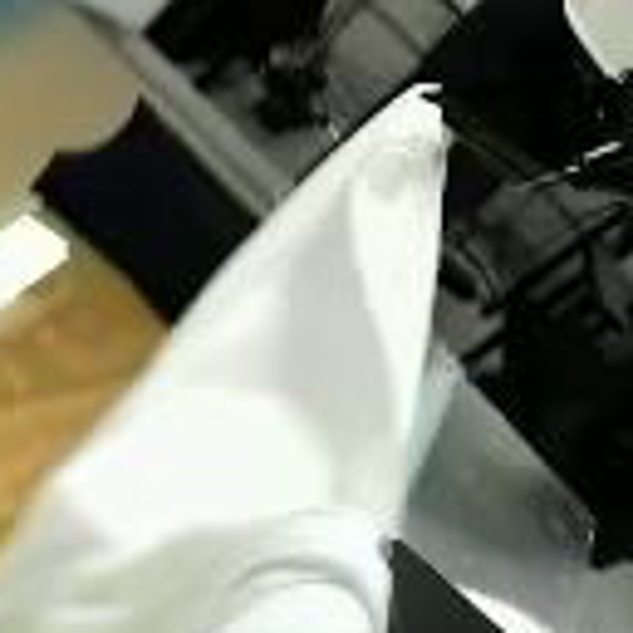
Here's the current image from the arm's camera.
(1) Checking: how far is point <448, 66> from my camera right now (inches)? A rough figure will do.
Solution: Maybe 91 in.
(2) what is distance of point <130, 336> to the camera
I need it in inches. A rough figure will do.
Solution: Roughly 35 in.
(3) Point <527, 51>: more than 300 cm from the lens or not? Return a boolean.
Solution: false
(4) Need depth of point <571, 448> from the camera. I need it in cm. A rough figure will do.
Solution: 200 cm, roughly.
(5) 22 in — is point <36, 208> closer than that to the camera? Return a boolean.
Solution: false
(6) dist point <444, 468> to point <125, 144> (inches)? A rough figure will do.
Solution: roughly 16 in
